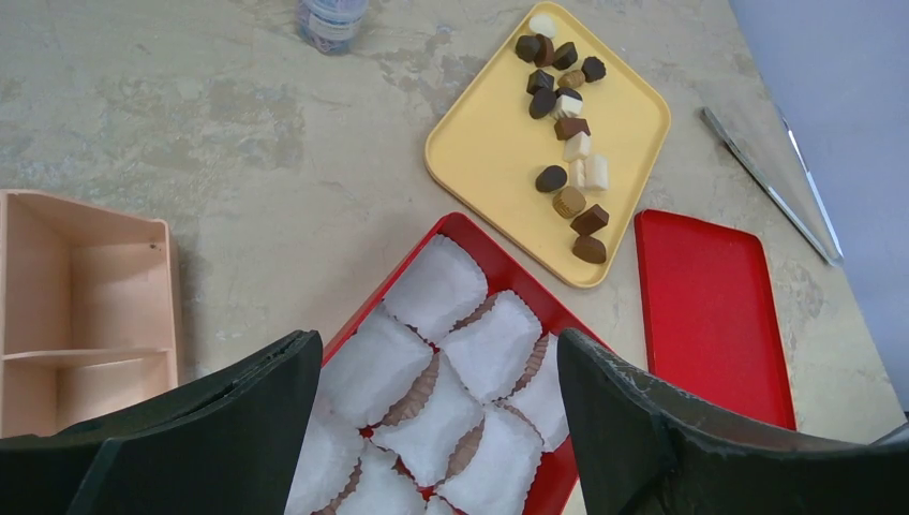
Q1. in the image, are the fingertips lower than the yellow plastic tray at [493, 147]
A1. Yes.

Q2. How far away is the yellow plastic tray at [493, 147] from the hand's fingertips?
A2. 346 mm.

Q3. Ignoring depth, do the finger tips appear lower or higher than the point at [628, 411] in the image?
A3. Higher.

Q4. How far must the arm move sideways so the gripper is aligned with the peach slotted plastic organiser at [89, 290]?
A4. 235 mm left.

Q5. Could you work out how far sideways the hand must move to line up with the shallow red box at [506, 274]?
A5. 45 mm right.

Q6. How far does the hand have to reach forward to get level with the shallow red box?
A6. 169 mm.

